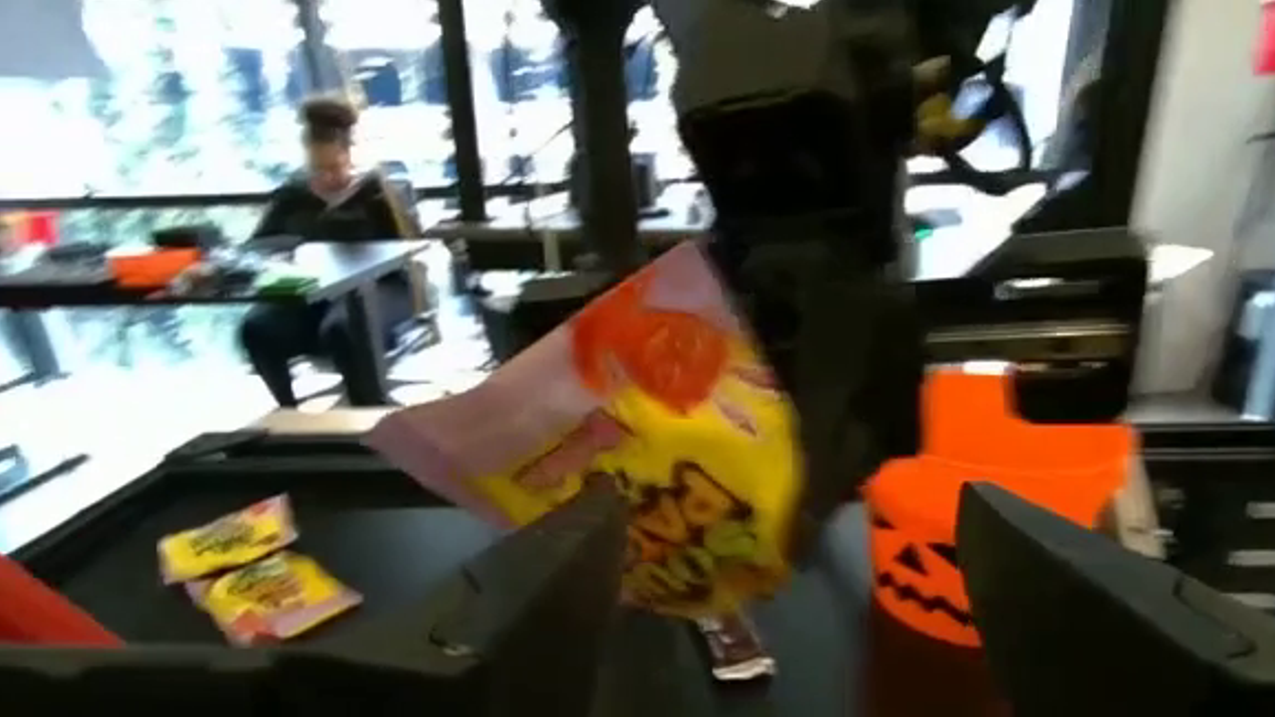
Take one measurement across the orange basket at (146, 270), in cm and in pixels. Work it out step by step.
Real size: about 17.0 cm
Edge pixels: (111, 269), (184, 269)
Size in pixels = 184 - 111 = 73 px
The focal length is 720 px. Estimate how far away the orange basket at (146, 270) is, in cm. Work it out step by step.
Depth = focal length * real size / size in pixels = 720 * 17.0 / 73 = 167.7 cm
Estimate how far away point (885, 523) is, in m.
0.392
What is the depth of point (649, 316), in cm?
15.1
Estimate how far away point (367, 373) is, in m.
2.101
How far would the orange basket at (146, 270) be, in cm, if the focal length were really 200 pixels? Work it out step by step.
Depth = focal length * real size / size in pixels = 200 * 17.0 / 73 = 46.6 cm
